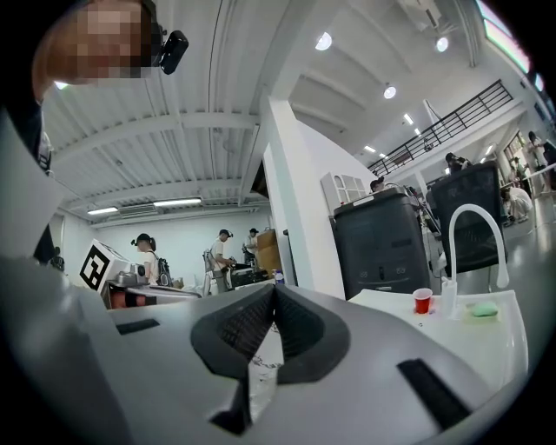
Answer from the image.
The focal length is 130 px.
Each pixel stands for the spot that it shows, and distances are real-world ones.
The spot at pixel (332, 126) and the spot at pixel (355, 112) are 121 cm apart.
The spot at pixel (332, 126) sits 492 cm from the camera.
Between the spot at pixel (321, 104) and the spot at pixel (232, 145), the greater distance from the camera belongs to the spot at pixel (321, 104).
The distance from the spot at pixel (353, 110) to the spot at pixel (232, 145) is 548 cm.
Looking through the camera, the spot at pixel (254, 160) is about 224 cm away.
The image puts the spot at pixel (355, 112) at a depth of 414 cm.
